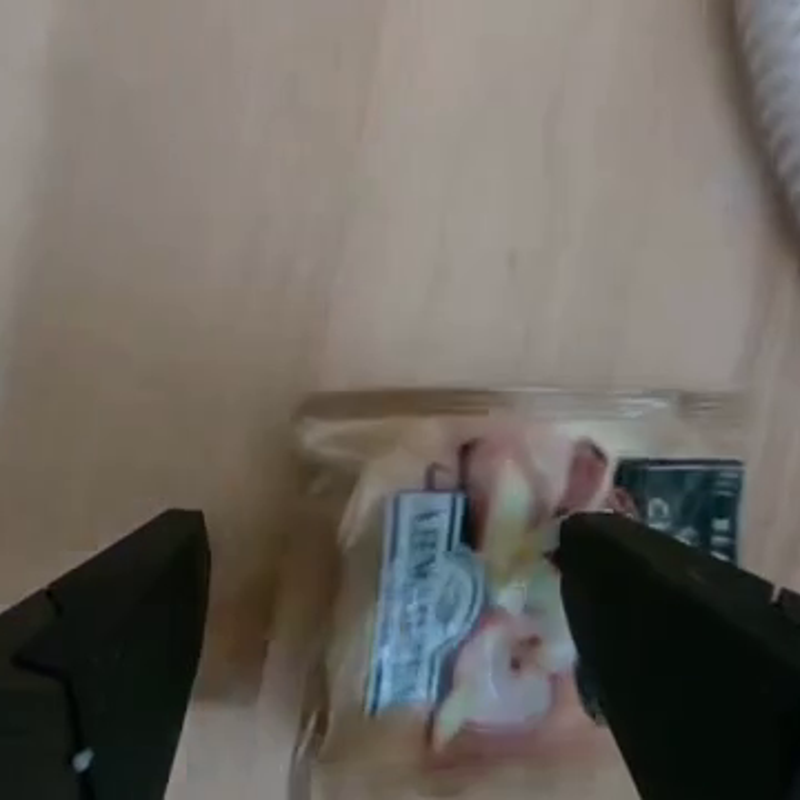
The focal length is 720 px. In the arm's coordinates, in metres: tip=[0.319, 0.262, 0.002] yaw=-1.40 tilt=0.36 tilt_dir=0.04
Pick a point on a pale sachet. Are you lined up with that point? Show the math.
Pale sachet: at (512, 583)
Where the gripper would land: (382, 523)
Offset right in the picture ≈ 0.021 m
Offset up in the picture ≈ -0.010 m
Picture right, in the arm's axes = (cos(yaw), sin(yaw)) = (cos(-1.40), sin(-1.40)) = (0.170, -0.985)
Picture up, in the arm's axes = (-sin(yaw), cos(yaw)) = (0.985, 0.170)
Move = offset right × picture right + offset up × picture up = 0.021 × (0.170, -0.985) + (-0.010) × (0.985, 0.170) = (-0.006, -0.022) m
New position = tip + move = (0.319, 0.262) + (-0.006, -0.022) = (0.313, 0.240) m
Distance to move = √((-0.006)² + (-0.022)²) = 0.023 m
Lined up (within 0.02 m)? 0.023 ≥ 0.02, so no
